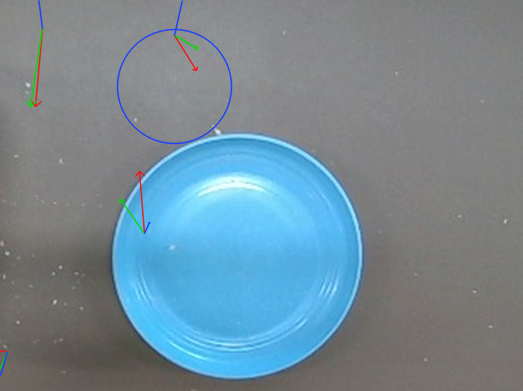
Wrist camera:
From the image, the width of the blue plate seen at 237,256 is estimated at 19.8 centimeters.
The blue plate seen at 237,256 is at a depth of 53.3 centimeters.
